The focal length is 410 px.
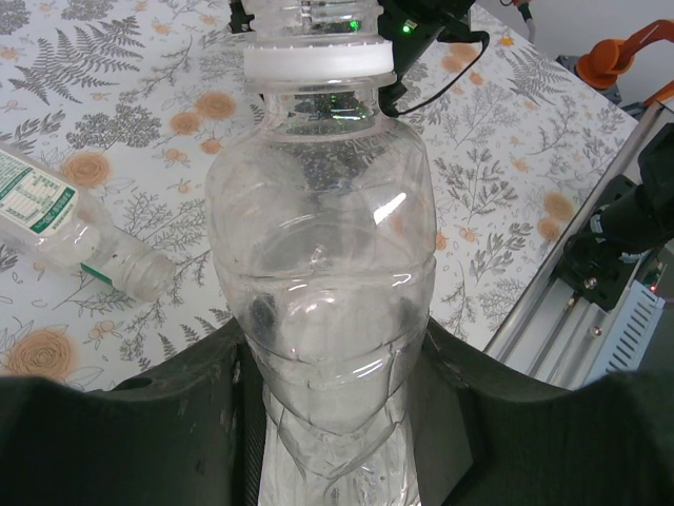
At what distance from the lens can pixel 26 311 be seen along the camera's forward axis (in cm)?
31.5

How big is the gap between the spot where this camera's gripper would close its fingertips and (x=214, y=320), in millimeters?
221

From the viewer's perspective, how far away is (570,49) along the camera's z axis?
66.8cm

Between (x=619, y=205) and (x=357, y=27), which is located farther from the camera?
(x=619, y=205)

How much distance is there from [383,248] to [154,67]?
468mm

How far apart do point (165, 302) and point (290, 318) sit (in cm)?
29.1

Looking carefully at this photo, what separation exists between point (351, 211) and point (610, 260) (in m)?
0.475

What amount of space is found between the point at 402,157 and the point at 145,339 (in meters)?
0.301

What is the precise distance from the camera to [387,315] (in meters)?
0.084

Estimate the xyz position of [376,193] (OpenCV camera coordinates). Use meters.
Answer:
(0.009, -0.012, 0.083)

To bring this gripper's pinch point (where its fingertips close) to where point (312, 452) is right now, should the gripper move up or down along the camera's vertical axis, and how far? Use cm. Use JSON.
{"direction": "down", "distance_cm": 2.7}

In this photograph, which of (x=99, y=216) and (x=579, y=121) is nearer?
(x=99, y=216)

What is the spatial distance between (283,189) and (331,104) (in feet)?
0.062

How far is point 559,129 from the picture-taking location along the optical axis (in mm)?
552

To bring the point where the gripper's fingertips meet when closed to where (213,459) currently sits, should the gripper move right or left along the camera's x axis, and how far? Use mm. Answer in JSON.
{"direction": "left", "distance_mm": 23}

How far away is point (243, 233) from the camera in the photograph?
3.32 inches

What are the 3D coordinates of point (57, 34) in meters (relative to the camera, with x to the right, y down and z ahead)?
(-0.299, -0.238, 0.443)

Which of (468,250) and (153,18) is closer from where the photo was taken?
(468,250)

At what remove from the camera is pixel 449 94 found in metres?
0.535

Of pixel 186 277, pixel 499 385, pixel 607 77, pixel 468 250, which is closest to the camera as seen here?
pixel 499 385

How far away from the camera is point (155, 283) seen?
309 millimetres

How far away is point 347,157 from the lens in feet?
0.270

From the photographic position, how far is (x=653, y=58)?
60.7cm

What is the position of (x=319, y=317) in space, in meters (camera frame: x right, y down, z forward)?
(-0.003, 0.013, 0.082)

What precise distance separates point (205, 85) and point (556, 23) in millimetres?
574

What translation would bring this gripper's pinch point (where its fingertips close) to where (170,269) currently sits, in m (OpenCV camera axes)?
(-0.129, -0.007, 0.172)

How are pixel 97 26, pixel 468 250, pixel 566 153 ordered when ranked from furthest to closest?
pixel 566 153 > pixel 97 26 > pixel 468 250
